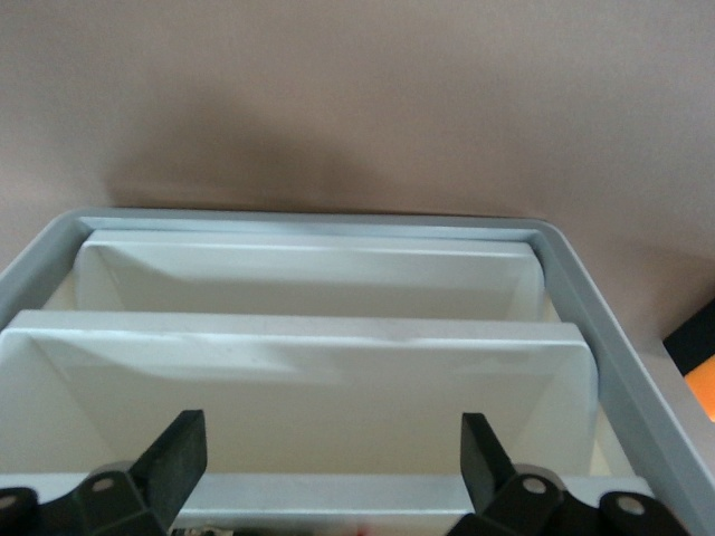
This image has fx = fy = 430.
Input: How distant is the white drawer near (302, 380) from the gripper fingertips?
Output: Approx. 1.8 inches
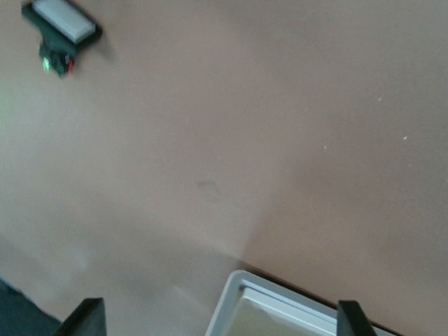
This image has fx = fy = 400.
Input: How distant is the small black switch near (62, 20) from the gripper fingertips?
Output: Approx. 10.0 inches
